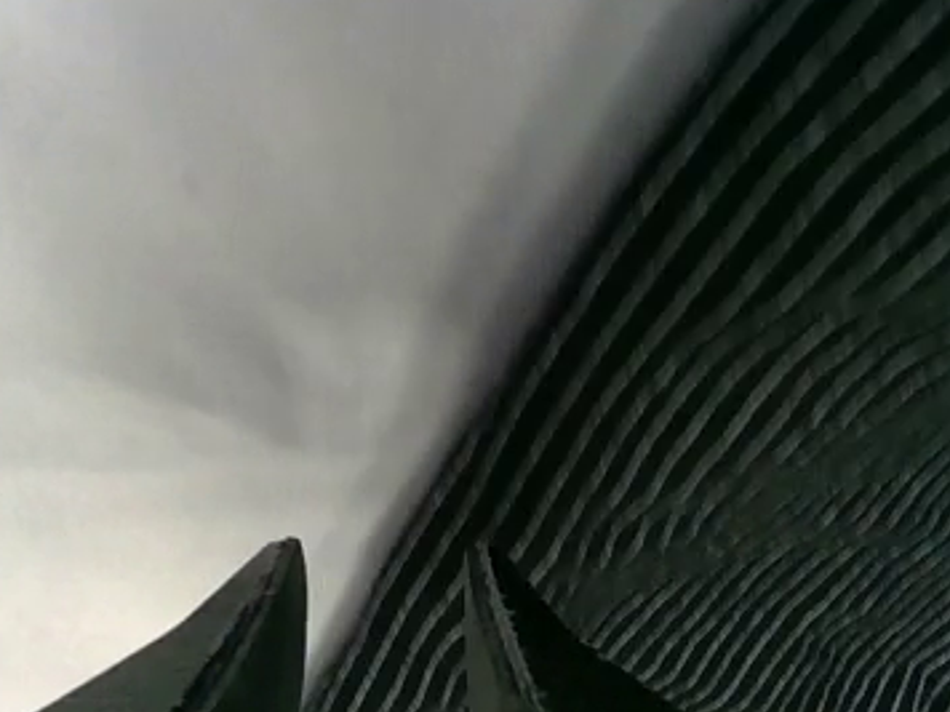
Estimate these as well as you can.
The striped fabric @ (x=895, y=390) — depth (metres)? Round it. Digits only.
0.16

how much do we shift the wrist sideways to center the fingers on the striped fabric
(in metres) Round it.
0.08 to the right

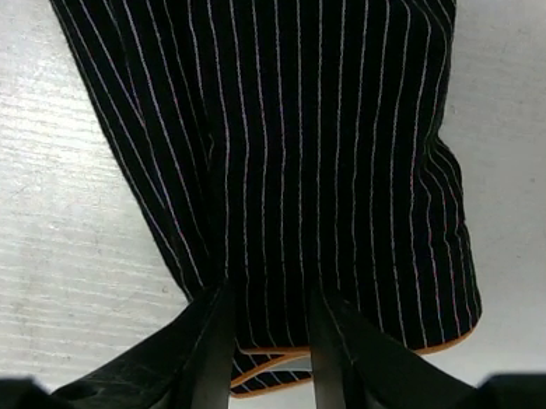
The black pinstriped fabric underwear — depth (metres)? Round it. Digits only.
0.13

